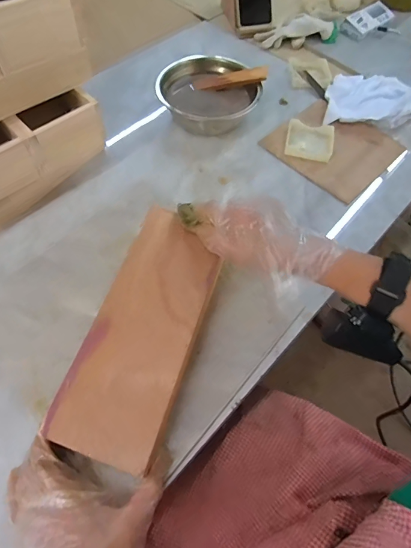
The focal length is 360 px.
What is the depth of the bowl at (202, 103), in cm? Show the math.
Endpoints: (154, 91), (262, 91)
Physical size ≈ 18.9 cm
Apparent size = 262 − 154 = 108 px
Depth = focal length × physical size / apparent size = 360 × 18.9 / 108 = 63.0 cm
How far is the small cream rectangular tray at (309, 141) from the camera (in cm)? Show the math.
Endpoints: (286, 136), (334, 145)
Physical size ≈ 8.3 cm
Apparent size = √((334 − 286)² + (145 − 136)²) = 49 px
Depth = focal length × physical size / apparent size = 360 × 8.3 / 49 = 61.0 cm
